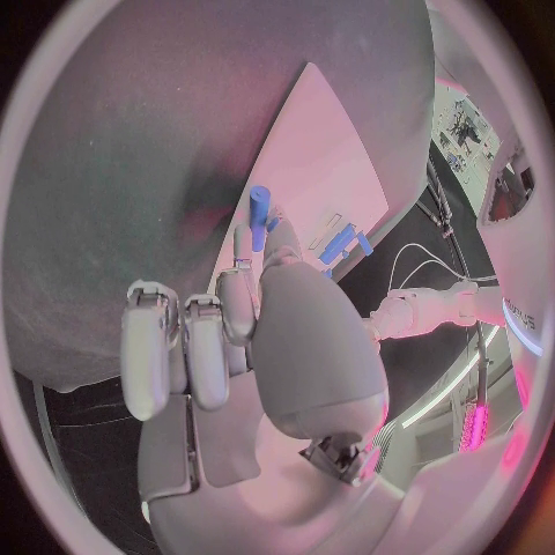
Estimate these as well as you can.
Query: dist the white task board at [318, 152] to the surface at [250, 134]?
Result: 2.3 inches
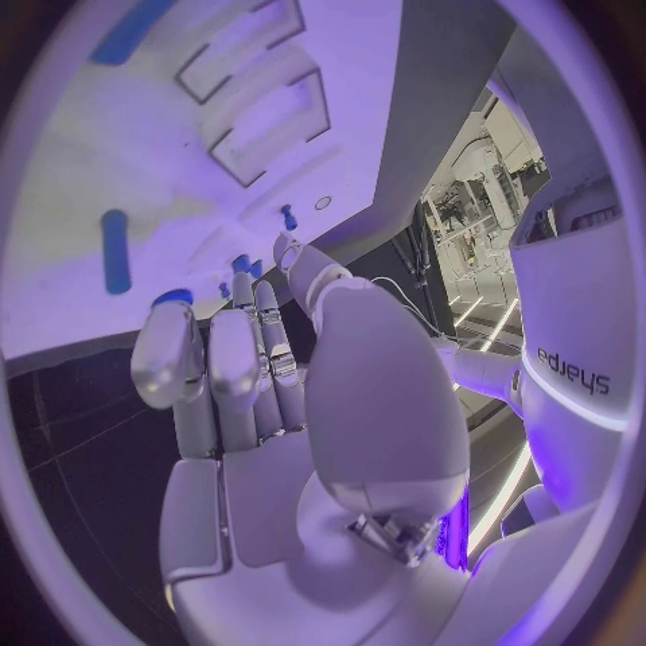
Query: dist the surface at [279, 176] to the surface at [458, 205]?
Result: 153.5 inches
